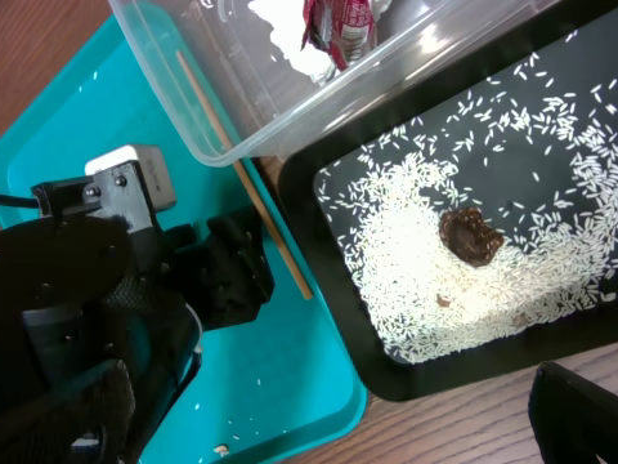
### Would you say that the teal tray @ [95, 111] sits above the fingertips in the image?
Yes.

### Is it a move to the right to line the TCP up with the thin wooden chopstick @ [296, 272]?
no

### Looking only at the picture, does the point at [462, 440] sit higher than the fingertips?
No.

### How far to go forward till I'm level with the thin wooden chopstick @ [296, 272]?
The gripper's remaining advance to be level with the thin wooden chopstick @ [296, 272] is 22.1 centimeters.

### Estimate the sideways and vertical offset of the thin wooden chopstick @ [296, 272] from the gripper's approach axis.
Aligning the claw with the thin wooden chopstick @ [296, 272] in the tool frame takes 2.7 centimeters left and 10.0 centimeters down.

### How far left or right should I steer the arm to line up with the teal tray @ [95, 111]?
The lateral offset of the teal tray @ [95, 111] from the gripper fingertips is 23.0 centimeters left.

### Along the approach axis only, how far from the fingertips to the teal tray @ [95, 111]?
Moving straight along its axis, the tool tip reaches the level of the teal tray @ [95, 111] after 34.3 centimeters.

